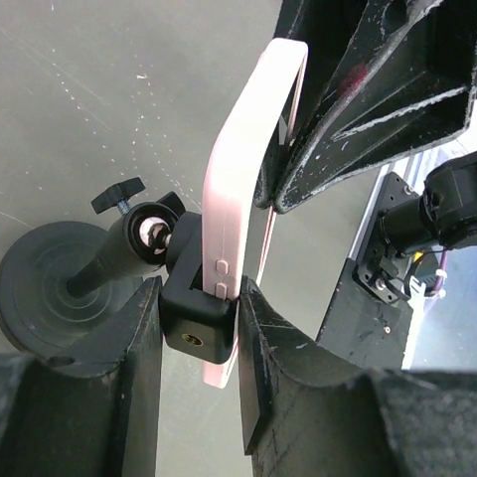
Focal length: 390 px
Question: Are my fingertips within 3 inches of the phone at (236, 228)? Reply YES or NO.
Answer: YES

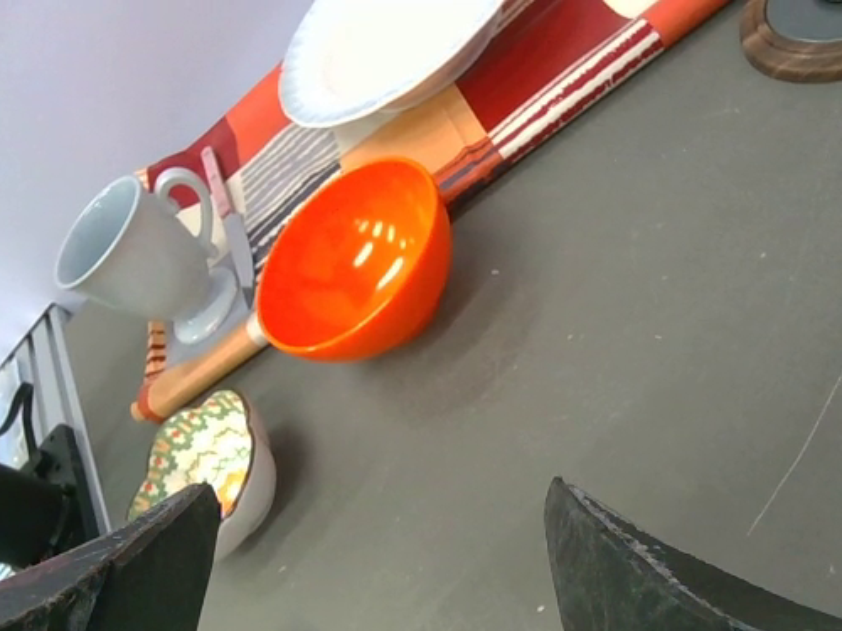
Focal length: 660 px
Question: Are my fingertips within 30 inches of the white plate at (362, 58)? Reply YES or NO.
Answer: YES

